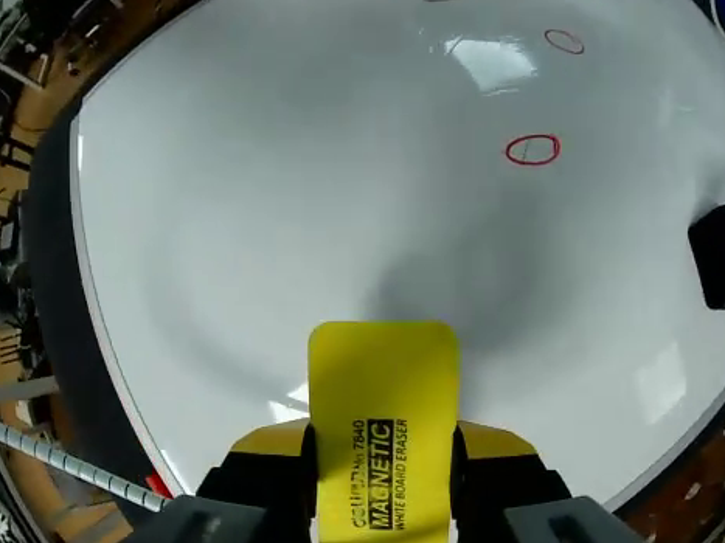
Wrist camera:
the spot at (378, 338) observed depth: 4 inches
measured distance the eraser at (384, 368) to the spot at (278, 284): 4 inches
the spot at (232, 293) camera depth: 8 inches
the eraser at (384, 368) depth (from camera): 4 inches
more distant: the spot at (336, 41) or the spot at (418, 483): The spot at (336, 41)
